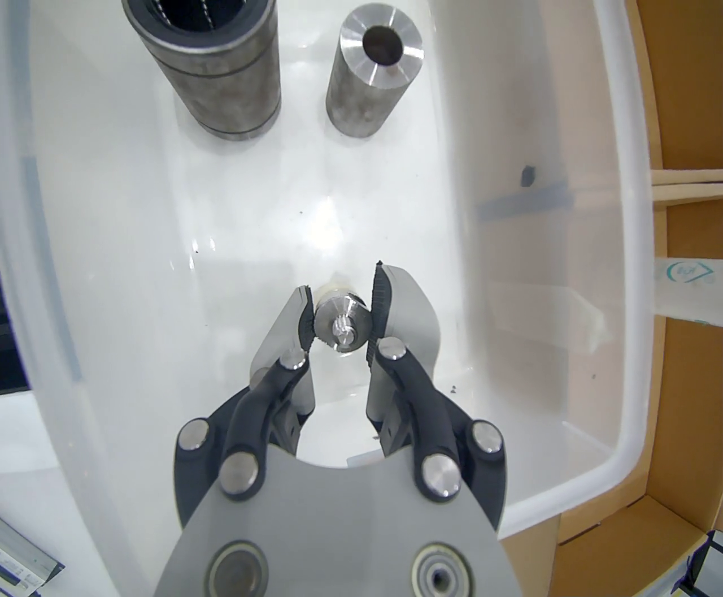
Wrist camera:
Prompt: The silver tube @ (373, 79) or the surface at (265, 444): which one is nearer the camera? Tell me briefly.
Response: The surface at (265, 444) is closest.

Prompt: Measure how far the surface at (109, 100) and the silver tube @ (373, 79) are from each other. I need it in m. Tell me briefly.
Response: Somewhere around 0.136 m.

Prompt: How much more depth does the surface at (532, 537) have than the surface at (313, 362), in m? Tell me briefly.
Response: Estimated 0.032 m.

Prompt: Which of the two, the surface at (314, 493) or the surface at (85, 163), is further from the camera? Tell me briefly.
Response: The surface at (85, 163) is more distant.

